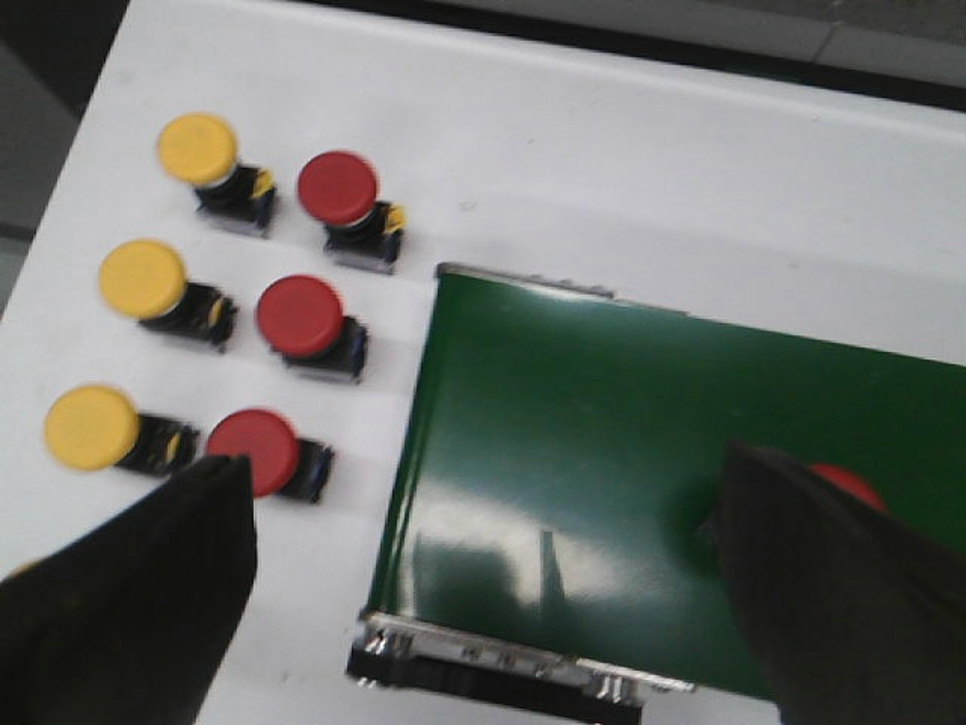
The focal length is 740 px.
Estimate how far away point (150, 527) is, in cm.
8.1
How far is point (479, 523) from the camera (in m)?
0.30
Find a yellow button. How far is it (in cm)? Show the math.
Location: (92, 426)
Edge pixels: (46, 428), (139, 428)
Apparent size = 139 - 46 = 93 px
Physical size ≈ 3.8 cm
Depth = focal length × physical size / apparent size = 740 × 3.8 / 93 = 30.2 cm
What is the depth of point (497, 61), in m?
0.45
